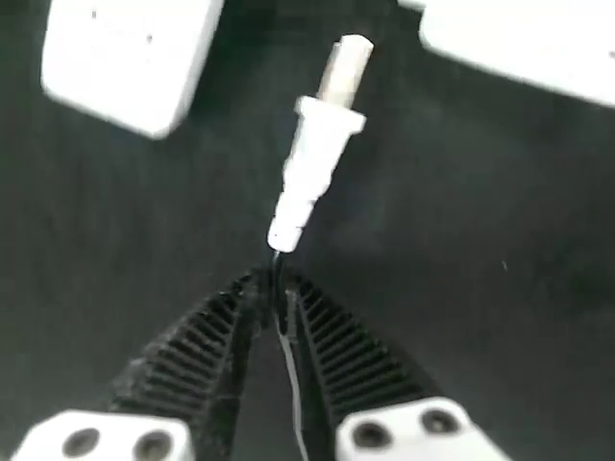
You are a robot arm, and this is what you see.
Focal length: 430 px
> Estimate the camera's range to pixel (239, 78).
11.5 centimeters.
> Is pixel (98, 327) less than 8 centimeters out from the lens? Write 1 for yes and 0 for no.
0
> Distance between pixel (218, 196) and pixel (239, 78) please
3.5 centimeters.
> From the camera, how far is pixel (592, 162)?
12.1 centimeters.
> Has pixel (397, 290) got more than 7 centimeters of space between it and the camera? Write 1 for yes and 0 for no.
1
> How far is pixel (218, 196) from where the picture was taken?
13.1 centimeters.
